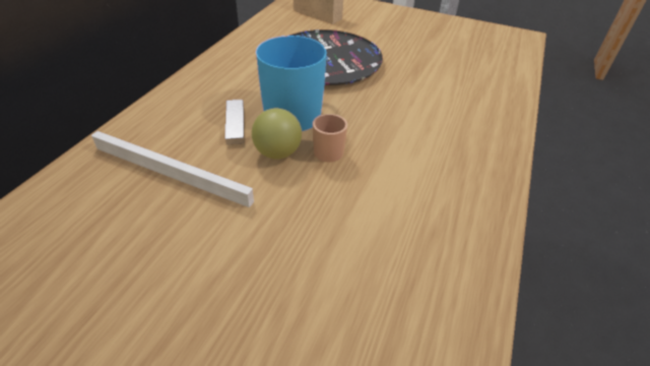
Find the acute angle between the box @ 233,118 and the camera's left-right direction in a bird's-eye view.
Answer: 82°
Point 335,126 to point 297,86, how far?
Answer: 7 cm
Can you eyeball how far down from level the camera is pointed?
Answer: 44°
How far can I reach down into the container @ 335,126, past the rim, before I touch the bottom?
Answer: 5 cm
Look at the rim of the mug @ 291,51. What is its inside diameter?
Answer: 9 cm
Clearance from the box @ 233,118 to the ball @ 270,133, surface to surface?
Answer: 2 cm
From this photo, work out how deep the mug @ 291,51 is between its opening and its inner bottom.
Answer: 10 cm
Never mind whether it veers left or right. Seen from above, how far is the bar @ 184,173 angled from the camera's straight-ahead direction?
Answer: 67°
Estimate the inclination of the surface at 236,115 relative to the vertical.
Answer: 90°
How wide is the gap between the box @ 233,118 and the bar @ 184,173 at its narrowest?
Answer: 8 cm
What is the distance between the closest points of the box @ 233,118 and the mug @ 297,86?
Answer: 3 cm
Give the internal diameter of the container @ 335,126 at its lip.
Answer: 4 cm
